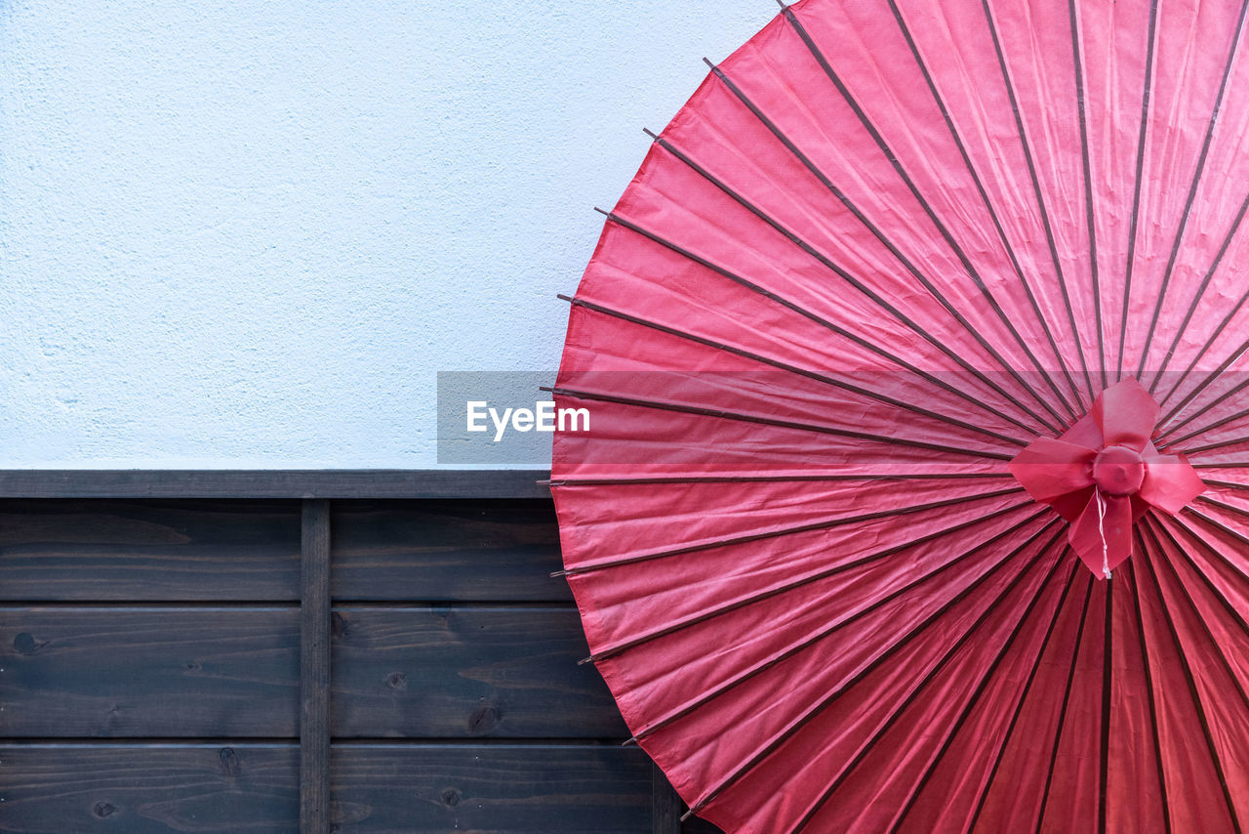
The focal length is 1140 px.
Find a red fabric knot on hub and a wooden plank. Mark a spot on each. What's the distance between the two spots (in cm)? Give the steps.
Red fabric knot on hub: at (1107, 476), depth: about 83.8 cm
Wooden plank: at (467, 674), depth: about 121.1 cm
Difference in the image plane: about 57.0 cm
Depth difference = 121.1 - 83.8 = 37.3 cm
Distance = sqrt(difference in the image plane^2 + depth difference^2) = sqrt(57.0^2 + 37.3^2) = 68.1 cm
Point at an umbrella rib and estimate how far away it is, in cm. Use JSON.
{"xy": [768, 423], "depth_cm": 99.7}
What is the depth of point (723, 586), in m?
1.000
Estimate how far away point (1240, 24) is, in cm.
99.8
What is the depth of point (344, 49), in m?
1.226
